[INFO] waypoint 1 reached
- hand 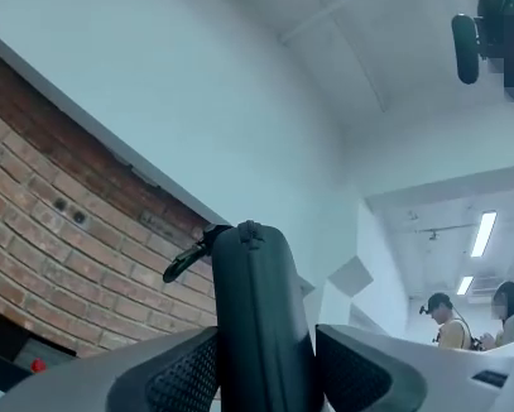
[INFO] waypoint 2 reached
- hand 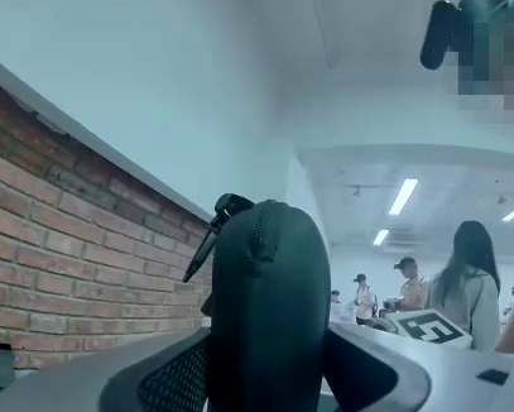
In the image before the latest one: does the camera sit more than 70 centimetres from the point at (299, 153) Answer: yes
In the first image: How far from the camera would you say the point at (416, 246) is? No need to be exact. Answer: 221 centimetres or so.
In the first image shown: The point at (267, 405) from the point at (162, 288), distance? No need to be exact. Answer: 63 centimetres
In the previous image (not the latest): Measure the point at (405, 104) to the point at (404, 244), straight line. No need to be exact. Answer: I get 190 centimetres.
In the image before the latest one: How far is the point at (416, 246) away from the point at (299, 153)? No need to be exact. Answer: Around 244 centimetres, point to point.
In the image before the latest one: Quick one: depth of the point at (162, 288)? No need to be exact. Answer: About 58 centimetres from the camera.
